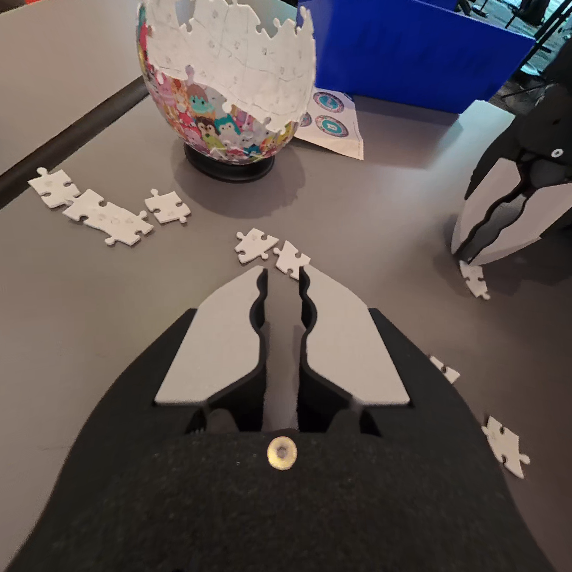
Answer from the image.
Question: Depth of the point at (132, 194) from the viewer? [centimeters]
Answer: 20.5 centimeters

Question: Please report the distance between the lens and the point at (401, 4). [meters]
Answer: 0.263 meters

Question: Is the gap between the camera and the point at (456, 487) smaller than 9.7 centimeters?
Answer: yes

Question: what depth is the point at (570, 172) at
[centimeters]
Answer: 18.5 centimeters

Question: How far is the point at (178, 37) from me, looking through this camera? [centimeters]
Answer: 19.0 centimeters

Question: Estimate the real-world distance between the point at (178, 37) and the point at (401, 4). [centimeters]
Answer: 25.0 centimeters

